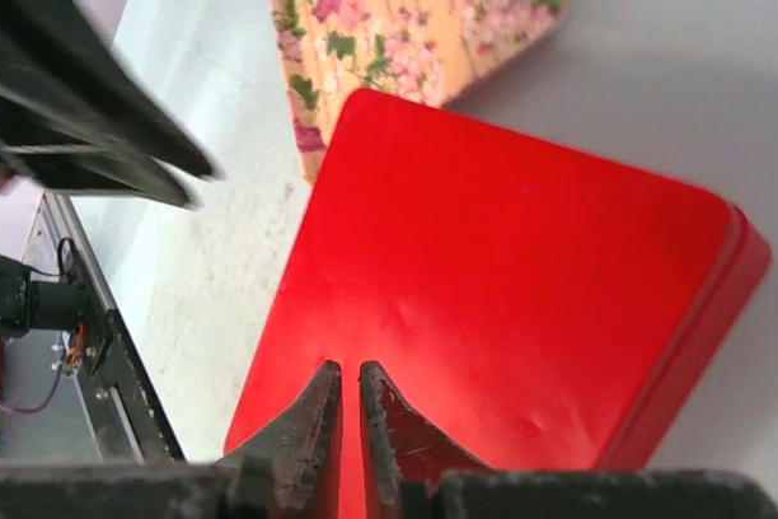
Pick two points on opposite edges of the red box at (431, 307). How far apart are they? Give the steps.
True size ≈ 20.4 cm
Edges: (288, 264), (691, 387)
Apparent size = sqrt((691 - 288)^2 + (387 - 264)^2) = 421 px
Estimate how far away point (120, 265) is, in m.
0.659
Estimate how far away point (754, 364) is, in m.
0.218
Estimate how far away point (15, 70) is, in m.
0.184
